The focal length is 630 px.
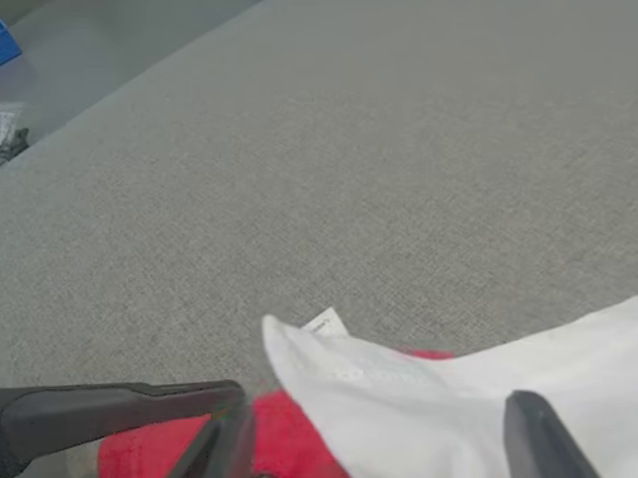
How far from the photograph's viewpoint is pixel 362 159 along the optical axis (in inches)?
11.76

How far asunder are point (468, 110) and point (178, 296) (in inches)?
6.28

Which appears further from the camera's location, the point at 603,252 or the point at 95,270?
the point at 95,270

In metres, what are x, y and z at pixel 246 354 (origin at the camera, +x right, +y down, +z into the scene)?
(-0.027, 0.044, 0.236)

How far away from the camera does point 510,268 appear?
21.7 cm

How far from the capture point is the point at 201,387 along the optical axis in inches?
8.01

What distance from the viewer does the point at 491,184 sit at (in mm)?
254

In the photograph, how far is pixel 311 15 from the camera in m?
0.46

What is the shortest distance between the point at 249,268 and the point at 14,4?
1491mm

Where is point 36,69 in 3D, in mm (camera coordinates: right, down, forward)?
(-553, -331, 1319)

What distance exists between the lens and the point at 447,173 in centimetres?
26.9

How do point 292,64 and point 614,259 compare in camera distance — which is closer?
point 614,259

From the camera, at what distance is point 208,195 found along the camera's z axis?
1.067 ft

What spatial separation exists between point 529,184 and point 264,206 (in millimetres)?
121

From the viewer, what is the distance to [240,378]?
229mm

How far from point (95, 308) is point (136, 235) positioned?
0.151 ft

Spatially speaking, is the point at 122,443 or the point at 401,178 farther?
the point at 401,178

